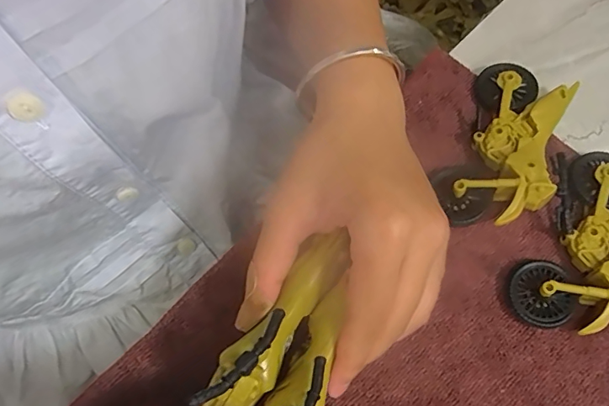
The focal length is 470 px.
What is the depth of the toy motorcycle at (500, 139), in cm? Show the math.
Endpoints: (507, 69), (474, 221)
True size ≈ 9.2 cm
Apparent size = √((507 - 474)² + (221 - 69)²) = 156 px
Depth = focal length × true size / apparent size = 470 × 9.2 / 156 = 27.7 cm
